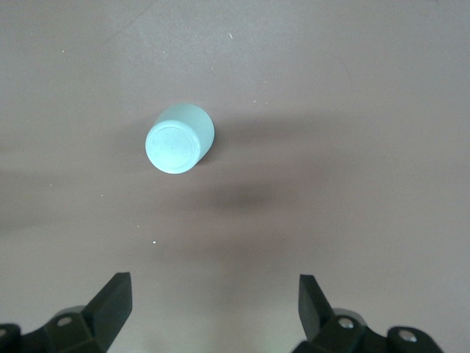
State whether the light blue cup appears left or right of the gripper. Left.
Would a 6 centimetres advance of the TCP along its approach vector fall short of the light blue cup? Yes.
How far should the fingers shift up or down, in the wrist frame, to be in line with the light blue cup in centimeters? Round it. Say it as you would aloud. Eight centimetres up.
